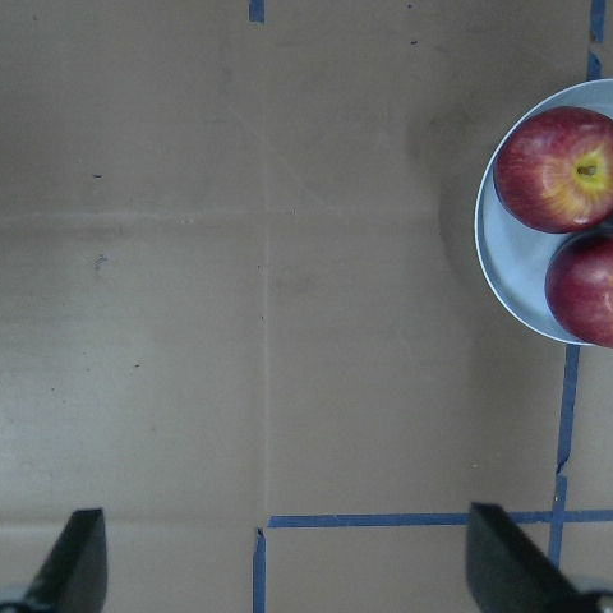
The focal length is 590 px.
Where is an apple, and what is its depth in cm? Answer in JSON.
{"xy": [566, 165], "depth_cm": 35.5}
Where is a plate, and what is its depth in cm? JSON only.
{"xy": [515, 252], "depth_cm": 42.7}
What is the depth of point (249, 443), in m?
0.46
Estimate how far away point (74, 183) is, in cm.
42.3
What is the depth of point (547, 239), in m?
0.43
